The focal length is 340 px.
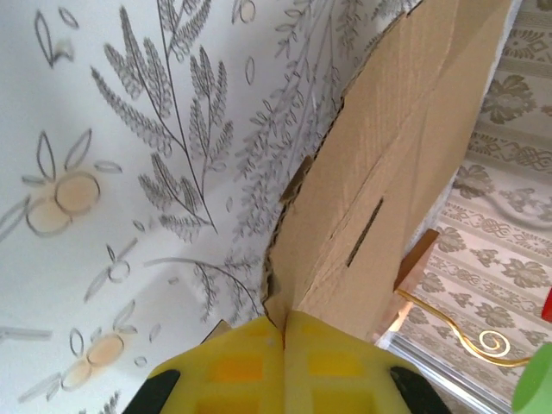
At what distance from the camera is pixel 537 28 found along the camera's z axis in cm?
39.2

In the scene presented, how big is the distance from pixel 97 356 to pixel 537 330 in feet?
2.539

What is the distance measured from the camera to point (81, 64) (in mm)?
69

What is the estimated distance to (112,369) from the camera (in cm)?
11.4

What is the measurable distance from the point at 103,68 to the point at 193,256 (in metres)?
0.070

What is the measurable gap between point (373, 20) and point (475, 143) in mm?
441

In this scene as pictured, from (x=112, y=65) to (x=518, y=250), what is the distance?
2.188ft

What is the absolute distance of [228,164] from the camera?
0.117m

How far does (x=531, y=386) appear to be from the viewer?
13.10 inches

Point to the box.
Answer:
(388,172)

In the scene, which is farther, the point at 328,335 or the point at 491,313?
the point at 491,313

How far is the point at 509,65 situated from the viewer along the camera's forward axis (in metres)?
0.428

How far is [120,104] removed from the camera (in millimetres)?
79

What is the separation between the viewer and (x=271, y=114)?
12.3 cm

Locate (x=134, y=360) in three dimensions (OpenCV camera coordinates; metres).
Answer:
(-0.053, 0.056, 0.121)

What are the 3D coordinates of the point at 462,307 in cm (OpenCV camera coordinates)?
(39.5, 21.5, 71.6)

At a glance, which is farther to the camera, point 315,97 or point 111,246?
point 315,97

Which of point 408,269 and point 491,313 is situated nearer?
point 408,269
